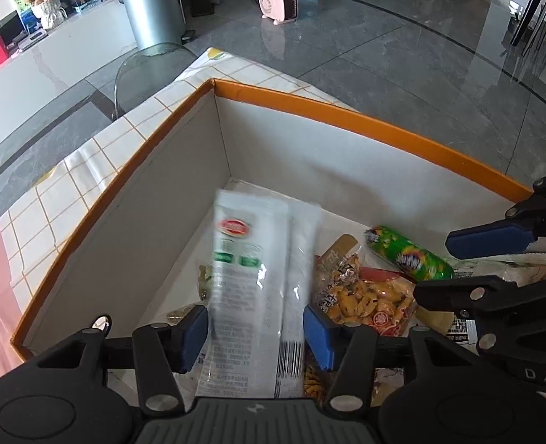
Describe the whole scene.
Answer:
A white-walled bin with an orange-brown rim holds a jumble of packets, including a pale silvery one, a green one and some reddish-brown ones. Black gripper parts reach in from the bottom and right edges. Beyond the bin there is a strip of light tiles and a dark grey tiled floor.
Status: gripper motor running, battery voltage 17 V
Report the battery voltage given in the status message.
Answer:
17 V
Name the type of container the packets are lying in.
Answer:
An open box or bin.
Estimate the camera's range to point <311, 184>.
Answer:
26.1 cm
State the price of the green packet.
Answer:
Can't tell from the photo.
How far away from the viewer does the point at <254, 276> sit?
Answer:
15.8 cm
